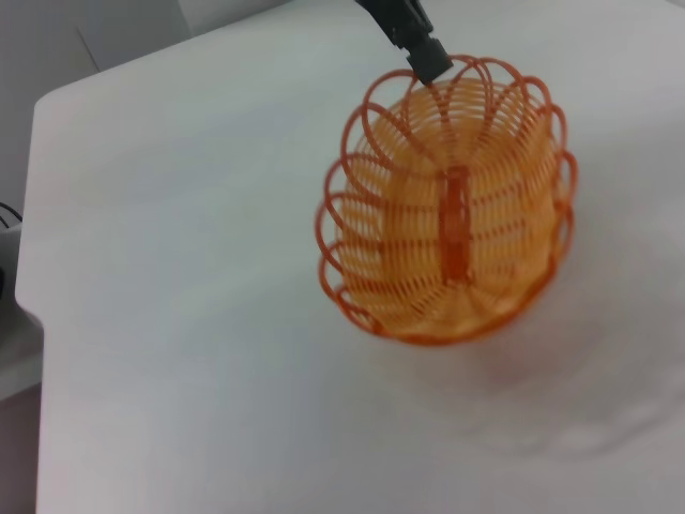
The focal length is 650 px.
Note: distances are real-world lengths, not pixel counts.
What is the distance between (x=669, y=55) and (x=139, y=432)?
46.0 centimetres

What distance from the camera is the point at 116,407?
1.214 ft

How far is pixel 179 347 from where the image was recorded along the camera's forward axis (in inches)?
15.52

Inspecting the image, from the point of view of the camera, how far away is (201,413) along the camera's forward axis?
0.35 m

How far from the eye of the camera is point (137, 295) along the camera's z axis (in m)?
0.45

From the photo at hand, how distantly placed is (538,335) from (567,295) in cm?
3.2

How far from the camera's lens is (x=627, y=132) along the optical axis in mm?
441

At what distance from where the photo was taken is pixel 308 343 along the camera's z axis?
369mm

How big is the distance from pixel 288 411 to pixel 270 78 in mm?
421

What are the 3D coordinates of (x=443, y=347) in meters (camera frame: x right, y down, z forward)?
(0.049, 0.047, 0.342)

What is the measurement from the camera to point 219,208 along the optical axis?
1.645 feet

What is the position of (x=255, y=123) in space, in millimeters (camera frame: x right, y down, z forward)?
(-87, -124, 595)

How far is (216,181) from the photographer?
1.751 ft

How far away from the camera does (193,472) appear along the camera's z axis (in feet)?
1.06

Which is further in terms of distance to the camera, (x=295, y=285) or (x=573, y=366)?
(x=295, y=285)

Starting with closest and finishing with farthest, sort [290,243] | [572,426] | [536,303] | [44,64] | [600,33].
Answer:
[572,426], [536,303], [290,243], [600,33], [44,64]

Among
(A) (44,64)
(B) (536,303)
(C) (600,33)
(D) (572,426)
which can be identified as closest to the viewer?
(D) (572,426)

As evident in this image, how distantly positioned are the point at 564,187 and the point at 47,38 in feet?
3.28

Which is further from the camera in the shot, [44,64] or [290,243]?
[44,64]

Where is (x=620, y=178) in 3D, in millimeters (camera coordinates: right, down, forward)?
(169, -50, 408)

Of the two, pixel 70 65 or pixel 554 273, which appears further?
pixel 70 65

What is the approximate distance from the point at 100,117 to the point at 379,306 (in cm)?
48.0

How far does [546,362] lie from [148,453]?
0.682 feet
